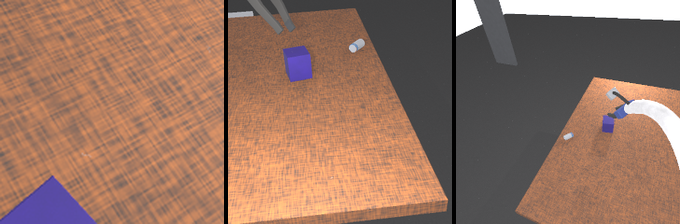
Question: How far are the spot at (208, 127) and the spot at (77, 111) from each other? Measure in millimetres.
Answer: Around 87 mm

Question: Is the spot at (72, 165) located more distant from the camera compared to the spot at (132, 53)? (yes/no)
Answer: No

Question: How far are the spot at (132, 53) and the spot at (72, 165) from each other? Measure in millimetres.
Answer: Around 95 mm

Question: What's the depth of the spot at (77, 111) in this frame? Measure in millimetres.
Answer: Around 308 mm

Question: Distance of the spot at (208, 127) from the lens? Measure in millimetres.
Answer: Around 330 mm

